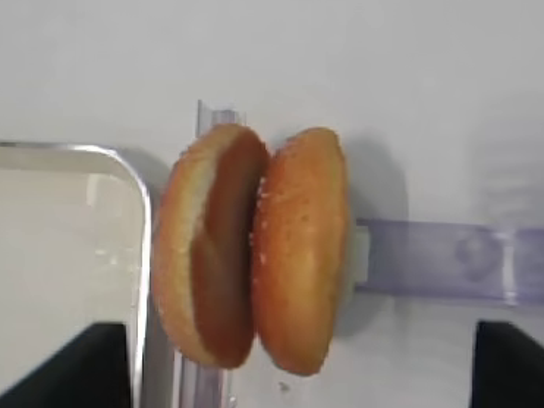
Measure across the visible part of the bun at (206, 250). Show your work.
Physical span: about 8.3 cm
Edges: (197, 361), (217, 125)
Span in the image = sqrt((217 - 197)^2 + (361 - 125)^2) = 237 px
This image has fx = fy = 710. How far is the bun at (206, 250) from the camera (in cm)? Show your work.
Depth = focal length * physical span / span in the image = 710 * 8.3 / 237 = 24.9 cm
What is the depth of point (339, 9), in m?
0.328
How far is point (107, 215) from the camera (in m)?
0.336
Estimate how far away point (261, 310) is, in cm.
24.6
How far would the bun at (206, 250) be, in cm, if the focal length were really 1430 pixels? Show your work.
Depth = focal length * physical span / span in the image = 1430 * 8.3 / 237 = 50.1 cm
